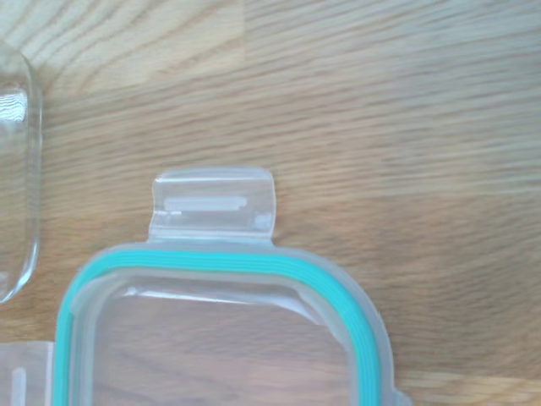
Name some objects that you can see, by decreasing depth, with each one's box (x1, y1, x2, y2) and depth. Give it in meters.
- clear plastic container lid: [0, 41, 41, 303], 0.222 m
- clear plastic container lid: [53, 167, 411, 406], 0.178 m

